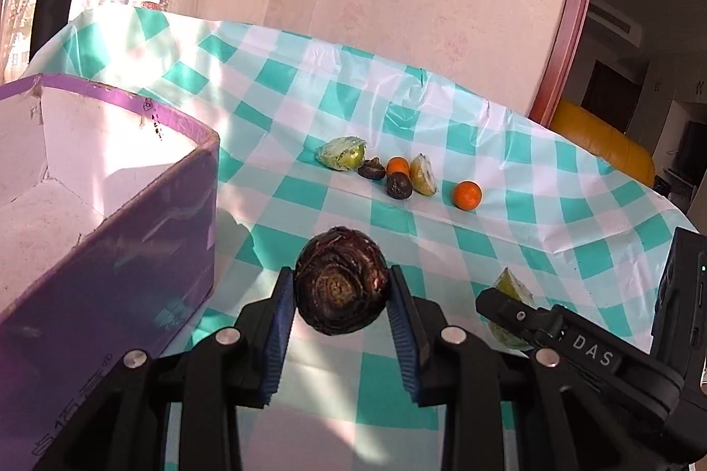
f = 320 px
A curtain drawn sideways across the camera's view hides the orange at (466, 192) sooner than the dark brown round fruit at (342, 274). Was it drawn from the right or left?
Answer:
right
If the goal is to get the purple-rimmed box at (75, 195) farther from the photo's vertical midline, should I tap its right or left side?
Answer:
right
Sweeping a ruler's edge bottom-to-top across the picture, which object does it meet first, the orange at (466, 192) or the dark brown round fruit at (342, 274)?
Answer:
the dark brown round fruit
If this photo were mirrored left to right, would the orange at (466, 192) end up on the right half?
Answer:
no
